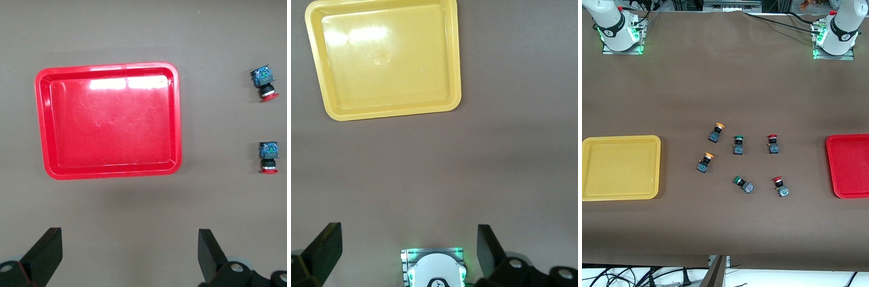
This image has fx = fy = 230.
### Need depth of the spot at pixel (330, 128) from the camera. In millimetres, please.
I'd say 601 millimetres.

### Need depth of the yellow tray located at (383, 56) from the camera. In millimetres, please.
I'd say 550 millimetres.

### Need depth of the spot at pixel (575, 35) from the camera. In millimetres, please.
I'd say 550 millimetres.

